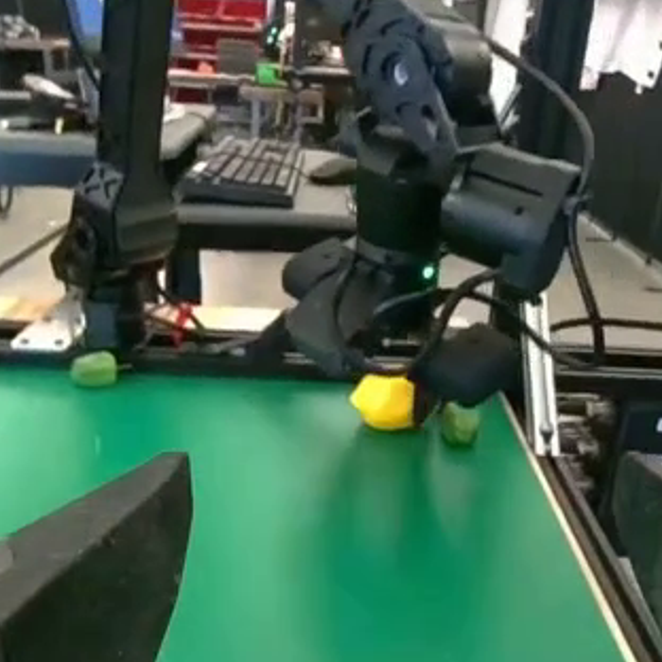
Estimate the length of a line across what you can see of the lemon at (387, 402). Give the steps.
Actual size ≈ 5.3 cm
Endpoints: (348, 400), (414, 405)
Apparent size = √((414 - 348)² + (405 - 400)²) = 66 px
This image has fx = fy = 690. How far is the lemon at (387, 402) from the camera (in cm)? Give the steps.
Depth = focal length · actual size / apparent size = 690 · 5.3 / 66 = 55.4 cm
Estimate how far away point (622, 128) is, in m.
4.58
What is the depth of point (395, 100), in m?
0.38
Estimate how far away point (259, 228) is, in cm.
93.3
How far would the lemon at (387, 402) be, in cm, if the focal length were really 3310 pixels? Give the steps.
Depth = focal length · actual size / apparent size = 3310 · 5.3 / 66 = 265.8 cm
